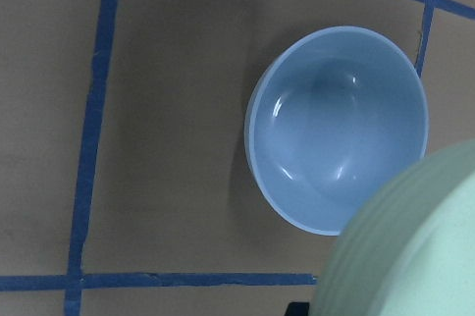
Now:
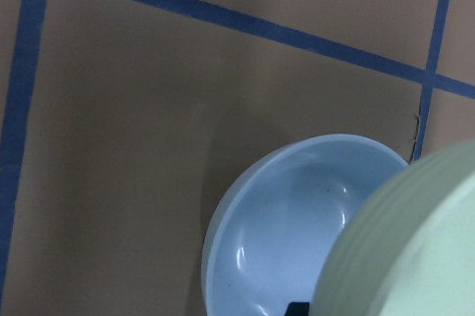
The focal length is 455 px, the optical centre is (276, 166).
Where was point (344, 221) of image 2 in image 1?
[356, 112]
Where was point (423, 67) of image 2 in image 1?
out of view
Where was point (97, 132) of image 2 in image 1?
[164, 30]
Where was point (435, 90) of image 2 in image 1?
[436, 10]
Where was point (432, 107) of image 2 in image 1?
[433, 24]
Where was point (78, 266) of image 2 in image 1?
[151, 133]
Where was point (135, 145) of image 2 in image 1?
[192, 42]
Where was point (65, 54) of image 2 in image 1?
out of view
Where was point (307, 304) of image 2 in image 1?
on the gripper
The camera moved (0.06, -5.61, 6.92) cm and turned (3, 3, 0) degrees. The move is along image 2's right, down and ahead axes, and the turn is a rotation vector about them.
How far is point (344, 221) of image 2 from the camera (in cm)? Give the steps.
In image 1: (356, 112)
Lens distortion: small
Corrected for the turn = (356, 112) rotated by (-3, -3, 0) degrees = (331, 136)
Shift in y = 136 − 221 = -85 px
Pixels from centre = 136 − 166 = -30 px
Depth = (focal length × move down − pixels from centre × move ahead) / shift = (455 × (-5.61) − (-30) × 6.92) / (-85) = (-2552.55 − (-207.6)) / (-85) = -2344.95 / (-85) = 27.6 cm
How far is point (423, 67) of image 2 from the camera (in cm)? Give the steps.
In image 1: out of view, so can't triangulate
Estimated depth ≈ 31.0 cm
